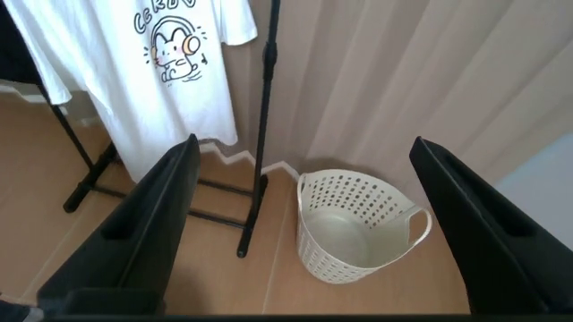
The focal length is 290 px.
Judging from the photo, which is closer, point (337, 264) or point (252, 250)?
point (337, 264)

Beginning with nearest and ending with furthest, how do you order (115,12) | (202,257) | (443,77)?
(115,12) → (443,77) → (202,257)

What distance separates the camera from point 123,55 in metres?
0.64

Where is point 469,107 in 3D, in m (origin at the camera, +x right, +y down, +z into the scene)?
(0.600, -0.180, 0.933)

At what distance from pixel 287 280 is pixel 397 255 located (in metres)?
0.42

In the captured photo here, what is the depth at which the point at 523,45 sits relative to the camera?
0.75 metres

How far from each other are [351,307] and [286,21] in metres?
1.02

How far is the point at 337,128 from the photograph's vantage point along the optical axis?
3.695ft

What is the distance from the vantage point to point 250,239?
45.94 inches

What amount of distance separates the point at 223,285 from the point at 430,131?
3.095 feet

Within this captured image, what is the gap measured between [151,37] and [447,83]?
84.8cm

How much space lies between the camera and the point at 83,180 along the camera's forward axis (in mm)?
1192

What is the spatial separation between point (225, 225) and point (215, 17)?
2.580 ft

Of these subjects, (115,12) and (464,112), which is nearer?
(115,12)

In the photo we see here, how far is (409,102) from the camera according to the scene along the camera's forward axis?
96.6 centimetres

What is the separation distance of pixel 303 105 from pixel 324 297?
0.73 m

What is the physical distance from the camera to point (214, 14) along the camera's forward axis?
0.74 meters

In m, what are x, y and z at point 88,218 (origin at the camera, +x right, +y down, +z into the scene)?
(-0.784, 0.222, 1.128)

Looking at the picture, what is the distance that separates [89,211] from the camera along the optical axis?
1145mm

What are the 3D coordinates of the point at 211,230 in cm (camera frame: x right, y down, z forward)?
(-30.2, 27.7, 117.5)

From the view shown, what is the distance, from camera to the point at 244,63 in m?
1.01

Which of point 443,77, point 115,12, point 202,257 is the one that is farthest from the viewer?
point 202,257
